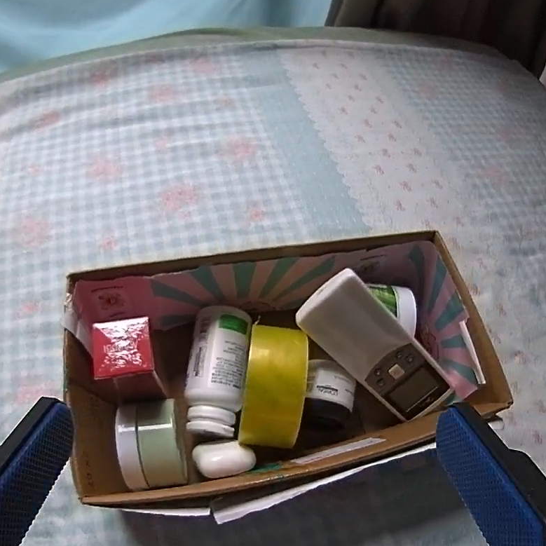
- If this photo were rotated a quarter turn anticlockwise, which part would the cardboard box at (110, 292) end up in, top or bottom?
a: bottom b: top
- a
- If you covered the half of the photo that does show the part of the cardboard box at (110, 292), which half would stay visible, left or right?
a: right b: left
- a
